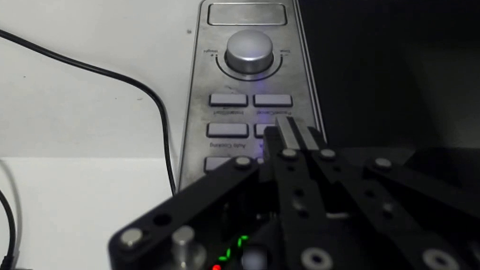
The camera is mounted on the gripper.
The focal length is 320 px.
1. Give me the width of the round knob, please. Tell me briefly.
About 3.1 cm across.
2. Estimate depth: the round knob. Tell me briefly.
20.9 cm, roughly.
